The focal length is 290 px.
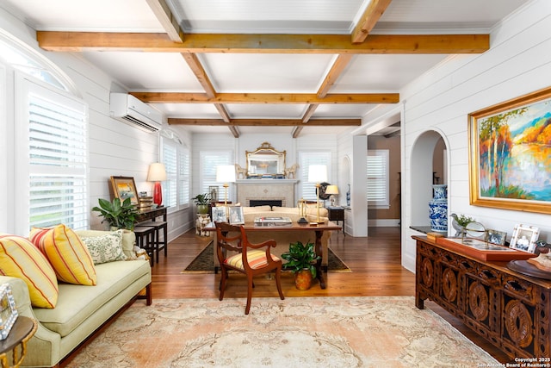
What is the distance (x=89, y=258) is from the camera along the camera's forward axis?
2320mm

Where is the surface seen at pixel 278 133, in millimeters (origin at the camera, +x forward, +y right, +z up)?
(8109, 84, 1421)

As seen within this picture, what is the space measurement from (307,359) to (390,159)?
6.99m

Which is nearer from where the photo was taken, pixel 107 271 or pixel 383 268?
pixel 107 271

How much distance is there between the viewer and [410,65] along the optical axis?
3484mm

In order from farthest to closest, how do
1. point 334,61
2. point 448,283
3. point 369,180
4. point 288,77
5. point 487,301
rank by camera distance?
point 369,180 > point 288,77 > point 334,61 > point 448,283 > point 487,301

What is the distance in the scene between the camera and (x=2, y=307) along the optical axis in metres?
1.35

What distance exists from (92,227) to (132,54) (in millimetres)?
2118

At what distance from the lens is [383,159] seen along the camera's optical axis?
8117 mm

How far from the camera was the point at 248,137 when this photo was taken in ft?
26.9

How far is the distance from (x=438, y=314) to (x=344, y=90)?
3198mm

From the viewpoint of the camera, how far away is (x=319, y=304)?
3023 millimetres

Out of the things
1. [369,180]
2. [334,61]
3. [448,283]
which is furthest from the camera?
[369,180]

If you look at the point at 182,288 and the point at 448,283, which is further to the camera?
the point at 182,288

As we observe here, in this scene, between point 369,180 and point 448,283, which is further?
point 369,180

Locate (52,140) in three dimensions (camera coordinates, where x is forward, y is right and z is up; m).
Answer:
(2.89, -2.23, 0.43)

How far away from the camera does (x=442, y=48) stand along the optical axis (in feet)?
8.95

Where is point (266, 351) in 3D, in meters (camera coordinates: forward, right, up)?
(2.20, -0.07, -1.27)

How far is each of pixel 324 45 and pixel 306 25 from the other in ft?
0.79

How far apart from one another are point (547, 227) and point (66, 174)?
4403 mm

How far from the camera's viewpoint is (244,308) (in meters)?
2.94

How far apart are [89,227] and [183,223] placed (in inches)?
148

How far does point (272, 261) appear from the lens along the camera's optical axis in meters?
3.03
